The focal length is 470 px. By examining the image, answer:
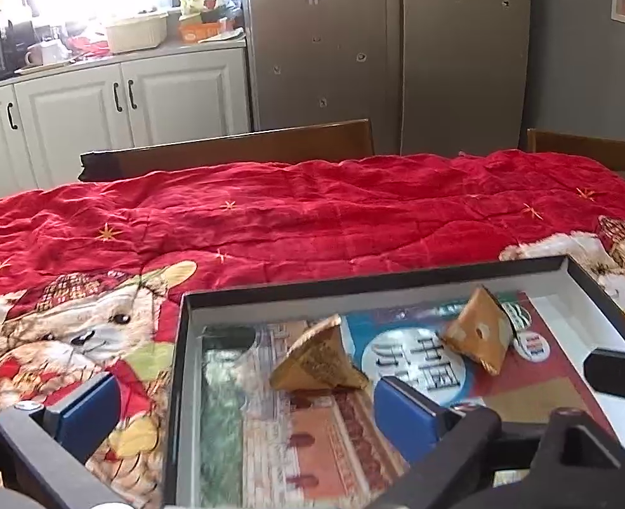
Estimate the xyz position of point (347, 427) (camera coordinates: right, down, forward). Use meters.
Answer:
(0.023, 0.103, 0.269)

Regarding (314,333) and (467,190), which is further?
(467,190)

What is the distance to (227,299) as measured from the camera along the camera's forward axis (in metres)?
0.33

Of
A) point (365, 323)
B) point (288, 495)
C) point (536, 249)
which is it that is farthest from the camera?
point (536, 249)

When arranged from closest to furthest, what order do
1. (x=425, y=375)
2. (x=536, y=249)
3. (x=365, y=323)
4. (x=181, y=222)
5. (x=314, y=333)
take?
(x=314, y=333) < (x=425, y=375) < (x=365, y=323) < (x=536, y=249) < (x=181, y=222)

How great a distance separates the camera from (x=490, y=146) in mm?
1518

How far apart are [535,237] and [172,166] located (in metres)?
0.54

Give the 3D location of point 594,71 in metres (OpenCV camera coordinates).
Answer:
(0.865, -0.542, 1.158)

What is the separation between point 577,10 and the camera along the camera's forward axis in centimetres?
115.3

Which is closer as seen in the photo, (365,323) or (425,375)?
(425,375)

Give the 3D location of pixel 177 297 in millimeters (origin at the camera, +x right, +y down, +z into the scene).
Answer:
(-112, 36, 381)

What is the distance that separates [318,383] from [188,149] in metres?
0.54

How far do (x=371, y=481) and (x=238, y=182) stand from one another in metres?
0.39

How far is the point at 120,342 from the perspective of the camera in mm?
332

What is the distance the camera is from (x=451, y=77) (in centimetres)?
138.2

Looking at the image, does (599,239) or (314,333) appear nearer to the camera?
(314,333)

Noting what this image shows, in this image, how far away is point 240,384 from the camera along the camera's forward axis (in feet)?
0.97

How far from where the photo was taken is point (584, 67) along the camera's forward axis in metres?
1.20

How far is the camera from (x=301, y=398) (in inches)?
11.29

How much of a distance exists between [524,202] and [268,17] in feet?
3.27

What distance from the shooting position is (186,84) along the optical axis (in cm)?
160.6

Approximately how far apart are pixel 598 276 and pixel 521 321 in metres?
0.14
